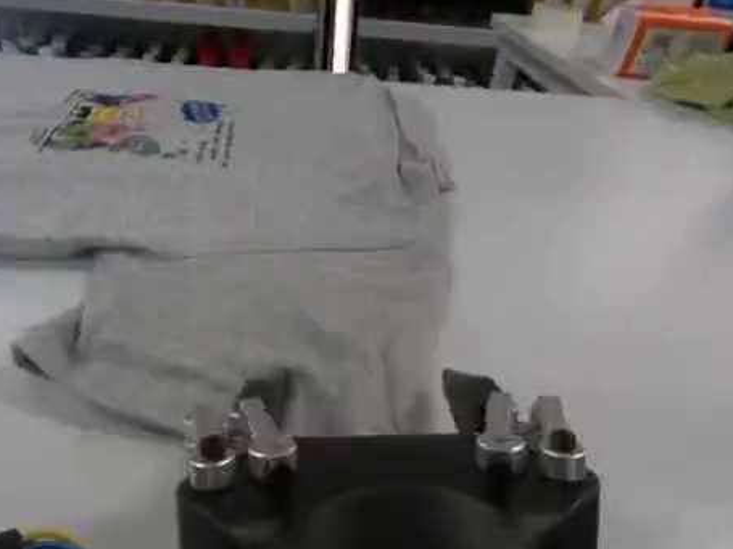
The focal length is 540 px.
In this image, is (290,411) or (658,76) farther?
(658,76)

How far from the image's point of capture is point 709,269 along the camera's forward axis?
1.164 feet

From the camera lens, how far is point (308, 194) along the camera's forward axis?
1.221 feet

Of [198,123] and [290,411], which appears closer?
[290,411]

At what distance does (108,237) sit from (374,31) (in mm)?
1138

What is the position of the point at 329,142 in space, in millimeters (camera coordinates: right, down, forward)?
(-32, -111, 450)

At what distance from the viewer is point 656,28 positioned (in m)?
0.757

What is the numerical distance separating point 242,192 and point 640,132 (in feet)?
1.480

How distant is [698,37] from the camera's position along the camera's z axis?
30.15 inches

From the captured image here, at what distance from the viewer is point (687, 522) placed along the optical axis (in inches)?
7.81

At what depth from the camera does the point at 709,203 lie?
446 mm

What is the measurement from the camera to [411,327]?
27.0 cm

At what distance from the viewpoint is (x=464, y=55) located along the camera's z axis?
153.9 centimetres

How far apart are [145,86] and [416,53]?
1.156m

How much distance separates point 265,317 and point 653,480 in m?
0.181

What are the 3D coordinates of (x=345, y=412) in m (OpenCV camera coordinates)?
(-0.009, 0.056, 0.214)

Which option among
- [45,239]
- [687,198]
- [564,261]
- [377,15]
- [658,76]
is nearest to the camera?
[45,239]

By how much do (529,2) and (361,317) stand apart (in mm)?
1312

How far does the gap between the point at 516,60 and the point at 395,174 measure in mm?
844

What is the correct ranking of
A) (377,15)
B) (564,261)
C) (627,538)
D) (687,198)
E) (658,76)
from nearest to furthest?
(627,538) → (564,261) → (687,198) → (658,76) → (377,15)

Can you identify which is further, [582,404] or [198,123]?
[198,123]

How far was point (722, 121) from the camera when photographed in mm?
657

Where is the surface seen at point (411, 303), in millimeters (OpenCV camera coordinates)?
(24, 15, 285)
